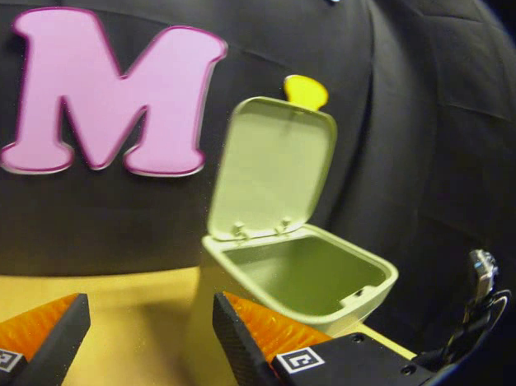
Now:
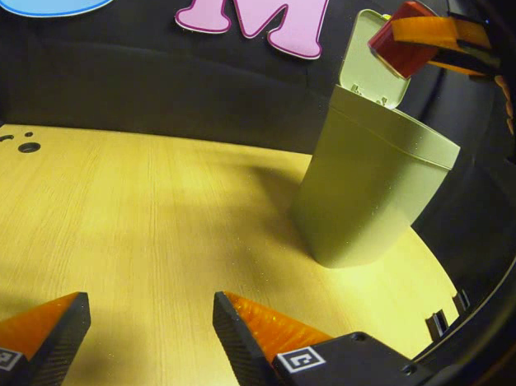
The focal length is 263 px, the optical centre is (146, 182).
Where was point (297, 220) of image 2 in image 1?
[187, 376]
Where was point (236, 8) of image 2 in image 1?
[75, 130]
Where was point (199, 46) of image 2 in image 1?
[42, 189]
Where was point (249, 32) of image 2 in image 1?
[98, 161]
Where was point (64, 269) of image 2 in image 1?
out of view
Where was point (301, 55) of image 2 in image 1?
[175, 173]
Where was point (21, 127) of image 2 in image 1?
out of view
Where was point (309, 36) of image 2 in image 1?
[184, 144]
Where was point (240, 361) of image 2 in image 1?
on the gripper
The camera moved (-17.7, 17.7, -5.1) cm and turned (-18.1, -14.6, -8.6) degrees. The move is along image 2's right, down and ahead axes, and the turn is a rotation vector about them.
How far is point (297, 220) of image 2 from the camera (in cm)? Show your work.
Same point in image 1: (187, 376)
Lens distortion: too large to triangulate
Estimated depth ≈ 44.3 cm
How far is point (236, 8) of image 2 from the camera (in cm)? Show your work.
Same point in image 1: (75, 130)
Lens distortion: too large to triangulate
Estimated depth ≈ 41.0 cm
